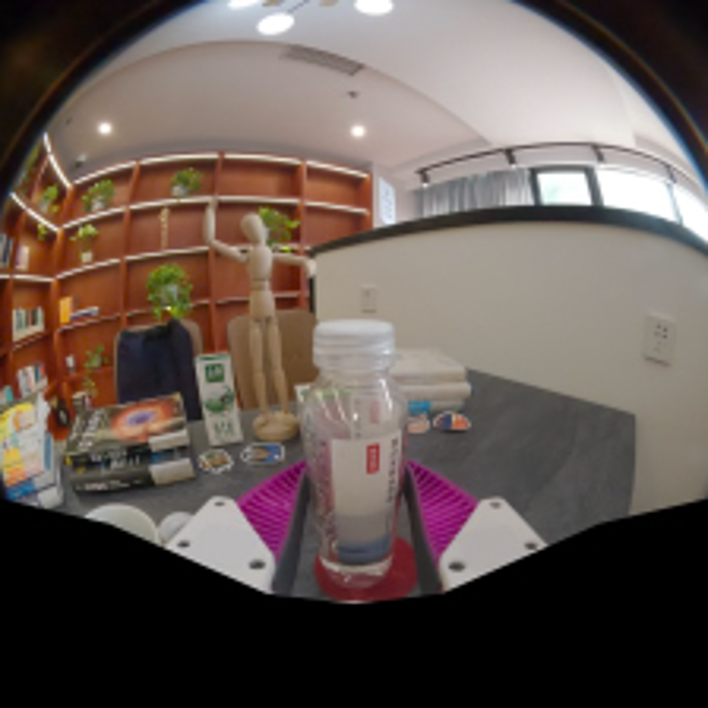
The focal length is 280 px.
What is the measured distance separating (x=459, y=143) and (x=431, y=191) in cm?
81.7

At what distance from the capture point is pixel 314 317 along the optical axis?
44.04 inches

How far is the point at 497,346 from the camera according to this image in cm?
64.1

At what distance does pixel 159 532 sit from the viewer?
0.341 ft

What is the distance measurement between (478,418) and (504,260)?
0.40 meters

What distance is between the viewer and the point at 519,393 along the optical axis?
0.53 metres

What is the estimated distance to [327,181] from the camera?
248.5 centimetres

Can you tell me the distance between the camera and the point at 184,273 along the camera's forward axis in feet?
6.34

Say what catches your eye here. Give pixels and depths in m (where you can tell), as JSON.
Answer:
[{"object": "dark grey table", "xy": [554, 450], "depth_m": 0.306}, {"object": "white partition", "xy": [538, 301], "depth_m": 0.527}, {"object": "clear plastic water bottle", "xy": [358, 444]}]

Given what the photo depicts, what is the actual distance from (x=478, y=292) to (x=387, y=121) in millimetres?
2080

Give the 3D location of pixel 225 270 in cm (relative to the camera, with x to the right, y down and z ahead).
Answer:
(-112.4, -71.2, 213.2)

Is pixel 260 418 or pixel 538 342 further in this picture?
pixel 538 342

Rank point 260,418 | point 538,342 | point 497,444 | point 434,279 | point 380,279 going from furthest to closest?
1. point 380,279
2. point 434,279
3. point 538,342
4. point 260,418
5. point 497,444

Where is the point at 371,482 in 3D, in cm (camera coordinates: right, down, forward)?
(0.7, 5.6, 11.0)

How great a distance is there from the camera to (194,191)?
1.72 metres

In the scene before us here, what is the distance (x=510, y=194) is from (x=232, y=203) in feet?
8.66

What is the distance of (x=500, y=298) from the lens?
0.61 metres

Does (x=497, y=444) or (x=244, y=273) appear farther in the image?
(x=244, y=273)
